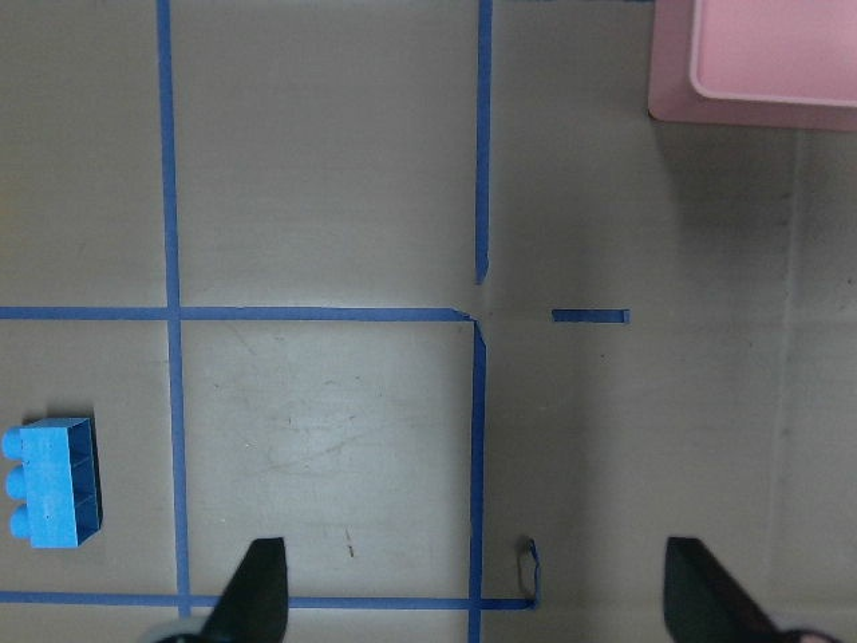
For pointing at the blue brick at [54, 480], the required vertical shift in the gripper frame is down.
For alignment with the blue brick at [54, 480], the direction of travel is left.
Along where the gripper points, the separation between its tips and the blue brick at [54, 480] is 30 cm.
